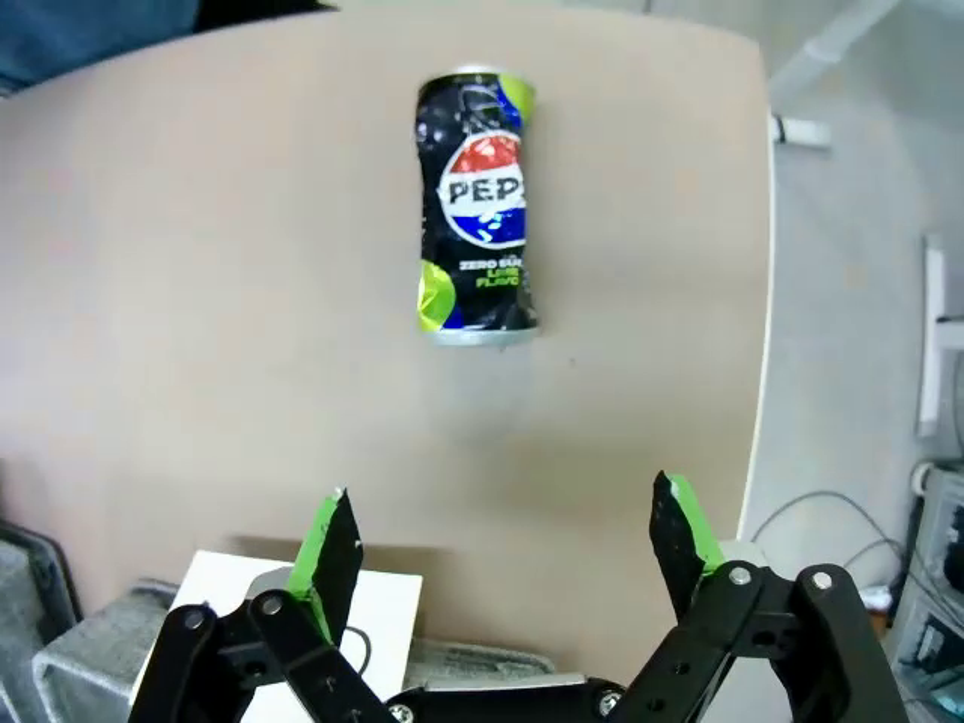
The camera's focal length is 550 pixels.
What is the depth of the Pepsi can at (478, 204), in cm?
22.2
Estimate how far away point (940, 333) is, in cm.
101.0
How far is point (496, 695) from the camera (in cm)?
8.6
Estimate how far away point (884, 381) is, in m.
1.08
